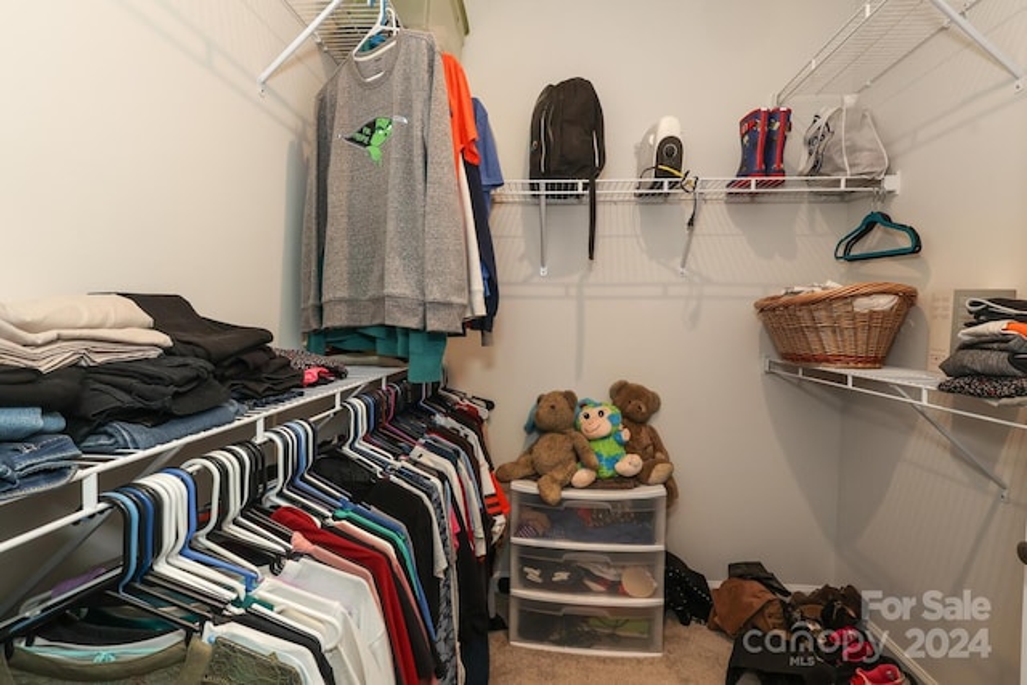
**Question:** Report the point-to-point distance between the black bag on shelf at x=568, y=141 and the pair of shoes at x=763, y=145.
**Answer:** Approx. 0.79 meters

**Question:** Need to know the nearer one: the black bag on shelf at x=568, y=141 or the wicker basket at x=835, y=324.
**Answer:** The wicker basket

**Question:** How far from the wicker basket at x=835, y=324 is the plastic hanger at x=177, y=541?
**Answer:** Approx. 2.09 meters

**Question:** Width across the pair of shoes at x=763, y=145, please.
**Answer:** Approx. 0.19 meters

